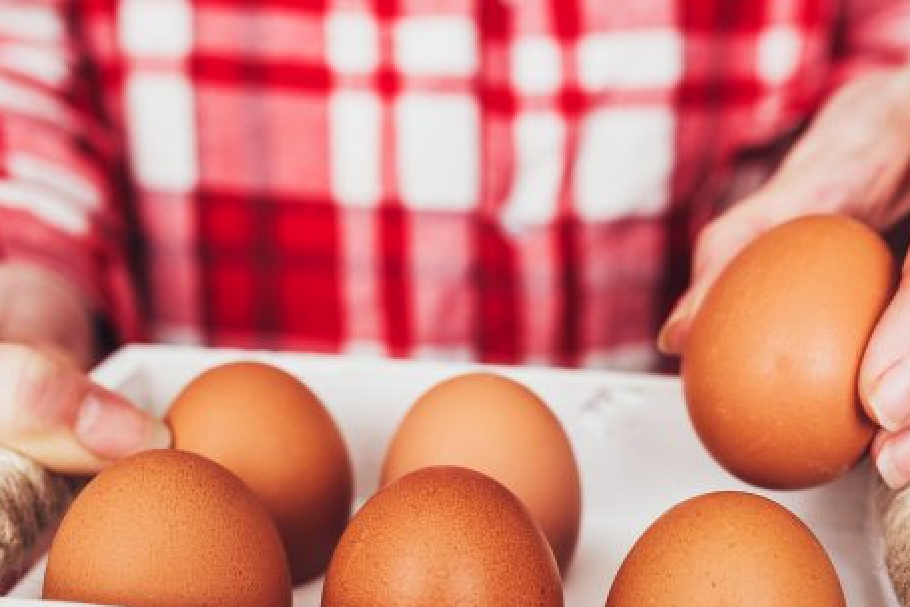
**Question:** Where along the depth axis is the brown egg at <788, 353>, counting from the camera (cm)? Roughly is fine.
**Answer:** 35 cm

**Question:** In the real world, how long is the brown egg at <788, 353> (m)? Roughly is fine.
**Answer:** 0.06 m

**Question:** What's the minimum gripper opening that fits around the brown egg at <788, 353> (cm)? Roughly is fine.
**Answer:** 4 cm

